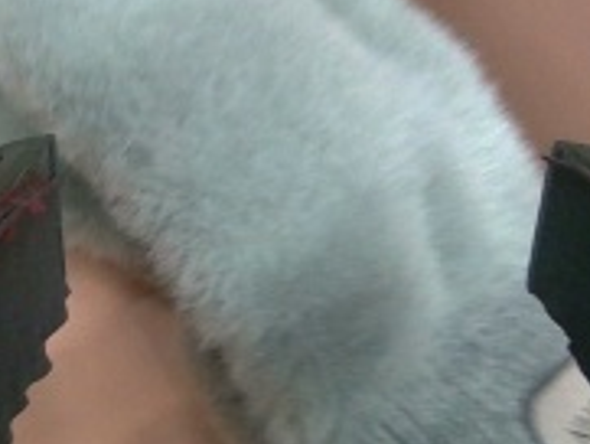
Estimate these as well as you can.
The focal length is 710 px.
camera to the spot at (x=203, y=79) distance pls
Use centimeters.
Answer:
Around 11.9 cm.
What's the distance from my viewpoint to the spot at (x=11, y=89), in centimeters?
Answer:
Around 12.3 cm.
Compute the depth of the spot at (x=145, y=155) in camera coordinates. Use centimeters.
Answer:
Around 10.8 cm.
